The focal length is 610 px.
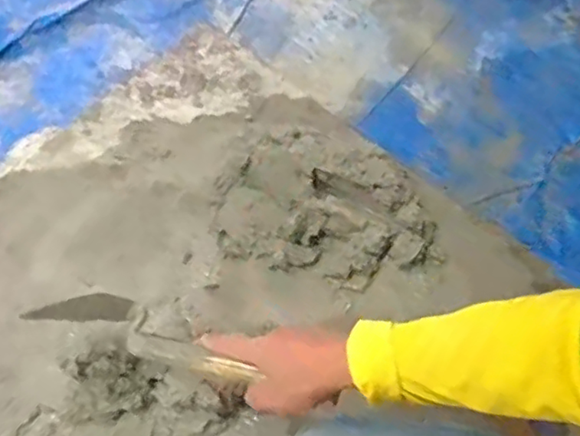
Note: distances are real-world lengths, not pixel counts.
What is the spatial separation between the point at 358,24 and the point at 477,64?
0.660ft

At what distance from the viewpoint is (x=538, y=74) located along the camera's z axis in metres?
0.974

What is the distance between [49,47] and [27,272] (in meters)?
0.378

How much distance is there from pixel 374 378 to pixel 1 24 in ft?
2.849

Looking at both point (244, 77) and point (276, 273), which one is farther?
point (244, 77)

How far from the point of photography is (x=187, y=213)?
0.852m

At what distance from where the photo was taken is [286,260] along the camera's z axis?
80.9 cm

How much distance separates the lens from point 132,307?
65.0 centimetres

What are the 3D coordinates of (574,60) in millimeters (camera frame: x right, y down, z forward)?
(465, -255, 984)

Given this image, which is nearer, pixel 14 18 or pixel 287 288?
pixel 287 288

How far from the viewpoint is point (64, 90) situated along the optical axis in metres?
0.961

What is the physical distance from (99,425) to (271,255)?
293 millimetres

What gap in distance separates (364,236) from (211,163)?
0.854 feet

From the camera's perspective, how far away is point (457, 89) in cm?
95.8

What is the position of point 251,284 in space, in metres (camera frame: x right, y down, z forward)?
(-0.048, 0.089, 0.813)

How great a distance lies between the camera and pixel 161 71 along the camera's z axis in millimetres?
962

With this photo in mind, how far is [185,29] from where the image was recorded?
1012 mm

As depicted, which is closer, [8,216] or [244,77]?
[8,216]

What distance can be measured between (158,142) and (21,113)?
0.725 ft

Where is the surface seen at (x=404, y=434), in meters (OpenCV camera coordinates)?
(0.091, 0.172, 0.471)

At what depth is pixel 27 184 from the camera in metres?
0.883
